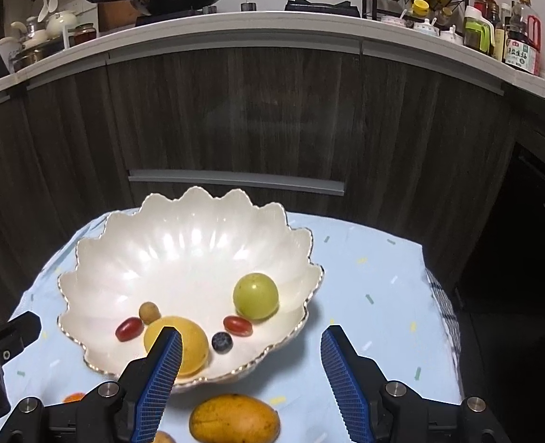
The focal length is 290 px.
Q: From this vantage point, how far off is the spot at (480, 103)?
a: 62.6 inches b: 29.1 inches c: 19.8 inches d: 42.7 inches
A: c
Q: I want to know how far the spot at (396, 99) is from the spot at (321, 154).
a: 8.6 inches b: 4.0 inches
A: a
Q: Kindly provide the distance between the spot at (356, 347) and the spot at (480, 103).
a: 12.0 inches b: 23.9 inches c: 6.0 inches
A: b
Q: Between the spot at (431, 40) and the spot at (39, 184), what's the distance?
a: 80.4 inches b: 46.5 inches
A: b
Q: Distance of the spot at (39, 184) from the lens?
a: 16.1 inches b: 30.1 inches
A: b
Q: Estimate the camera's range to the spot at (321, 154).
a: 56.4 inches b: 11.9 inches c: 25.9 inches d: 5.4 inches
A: c
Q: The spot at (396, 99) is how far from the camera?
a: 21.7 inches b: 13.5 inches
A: a
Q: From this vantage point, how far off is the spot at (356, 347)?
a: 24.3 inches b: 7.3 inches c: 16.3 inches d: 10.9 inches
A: d
